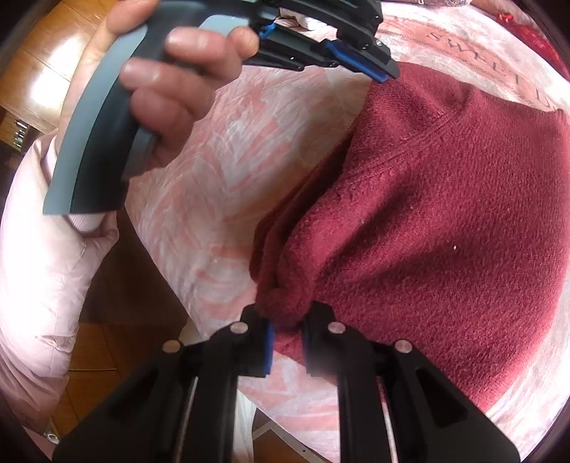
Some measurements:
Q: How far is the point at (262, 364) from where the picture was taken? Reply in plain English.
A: The point at (262, 364) lies at roughly 7.3cm from the camera.
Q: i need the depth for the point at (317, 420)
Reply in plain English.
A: Looking through the camera, the point at (317, 420) is about 13.1cm away.
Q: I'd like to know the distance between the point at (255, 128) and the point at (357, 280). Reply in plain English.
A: The Euclidean distance from the point at (255, 128) to the point at (357, 280) measures 21.5cm.
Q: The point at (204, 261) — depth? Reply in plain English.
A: The point at (204, 261) lies at roughly 22.0cm from the camera.
